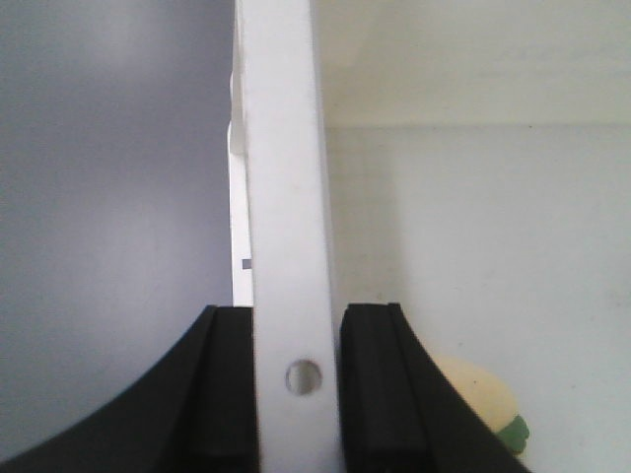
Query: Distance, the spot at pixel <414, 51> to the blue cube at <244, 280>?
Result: No blue cube in this image.
